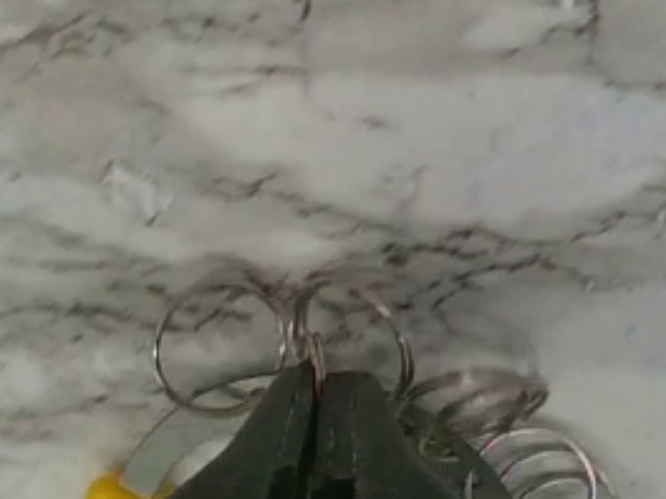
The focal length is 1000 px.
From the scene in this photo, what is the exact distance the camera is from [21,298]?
0.568 ft

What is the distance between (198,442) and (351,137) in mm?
67

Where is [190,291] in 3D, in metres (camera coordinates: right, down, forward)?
(-0.024, 0.007, 0.168)

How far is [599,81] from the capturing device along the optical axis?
0.141m

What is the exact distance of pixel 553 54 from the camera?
140 millimetres

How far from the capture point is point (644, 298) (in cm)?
15.6

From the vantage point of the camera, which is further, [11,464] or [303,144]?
[11,464]

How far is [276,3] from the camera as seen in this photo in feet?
0.468

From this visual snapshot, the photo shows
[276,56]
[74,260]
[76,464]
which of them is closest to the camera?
[276,56]

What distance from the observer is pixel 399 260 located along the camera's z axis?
159 mm

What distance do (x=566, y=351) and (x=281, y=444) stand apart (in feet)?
0.229

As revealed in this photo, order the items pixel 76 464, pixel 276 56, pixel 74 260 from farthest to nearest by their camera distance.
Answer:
pixel 76 464, pixel 74 260, pixel 276 56

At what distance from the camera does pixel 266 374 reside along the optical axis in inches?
6.83

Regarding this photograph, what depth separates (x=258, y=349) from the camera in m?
0.171

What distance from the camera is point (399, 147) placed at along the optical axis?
15.0 cm

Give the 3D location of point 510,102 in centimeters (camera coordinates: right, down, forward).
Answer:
(2.6, -2.1, 14.4)

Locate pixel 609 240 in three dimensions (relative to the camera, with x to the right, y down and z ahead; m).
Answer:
(0.043, -0.001, 0.152)

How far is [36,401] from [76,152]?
0.171 ft

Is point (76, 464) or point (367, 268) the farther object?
point (76, 464)

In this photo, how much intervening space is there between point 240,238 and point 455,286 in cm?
3.5

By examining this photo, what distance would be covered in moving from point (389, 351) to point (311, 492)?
0.067 m

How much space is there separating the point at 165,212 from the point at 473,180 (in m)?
0.050

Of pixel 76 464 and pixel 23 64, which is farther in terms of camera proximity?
pixel 76 464
